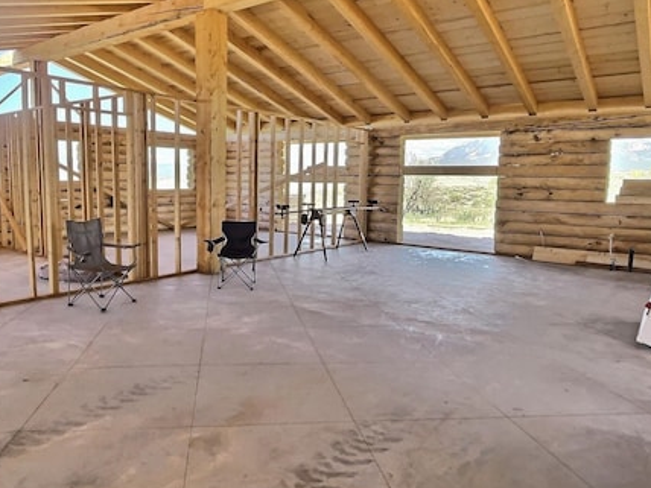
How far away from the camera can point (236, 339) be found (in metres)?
3.62

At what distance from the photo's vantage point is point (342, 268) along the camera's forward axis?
6932 millimetres

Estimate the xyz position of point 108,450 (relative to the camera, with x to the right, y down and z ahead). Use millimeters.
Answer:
(-992, 944, 2075)

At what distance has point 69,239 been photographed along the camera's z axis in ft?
14.8

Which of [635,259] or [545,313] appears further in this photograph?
[635,259]

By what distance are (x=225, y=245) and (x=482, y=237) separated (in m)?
7.22

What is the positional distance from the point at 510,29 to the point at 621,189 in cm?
325

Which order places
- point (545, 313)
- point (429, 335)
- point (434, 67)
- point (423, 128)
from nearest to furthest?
point (429, 335), point (545, 313), point (434, 67), point (423, 128)

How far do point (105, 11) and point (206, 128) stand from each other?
79.7 inches

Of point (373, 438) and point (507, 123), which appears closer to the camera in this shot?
point (373, 438)

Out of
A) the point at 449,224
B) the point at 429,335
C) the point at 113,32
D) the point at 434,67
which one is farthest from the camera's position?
the point at 449,224

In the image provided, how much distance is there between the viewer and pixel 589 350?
386cm

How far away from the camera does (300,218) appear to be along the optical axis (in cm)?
808

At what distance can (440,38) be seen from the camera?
628 cm

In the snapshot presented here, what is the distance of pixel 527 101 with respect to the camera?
24.4 ft

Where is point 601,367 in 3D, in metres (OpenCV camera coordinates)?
(1.87, 0.84, 3.53)

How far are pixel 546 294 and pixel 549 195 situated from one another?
3.04m

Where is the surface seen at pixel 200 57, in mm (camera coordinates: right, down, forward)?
(-1554, -2303, 5655)

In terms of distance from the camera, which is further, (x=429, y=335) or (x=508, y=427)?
(x=429, y=335)

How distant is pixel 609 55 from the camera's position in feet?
21.0

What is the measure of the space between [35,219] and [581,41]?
26.8 ft

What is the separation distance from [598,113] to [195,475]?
25.5ft

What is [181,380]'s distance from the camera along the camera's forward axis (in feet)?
9.29
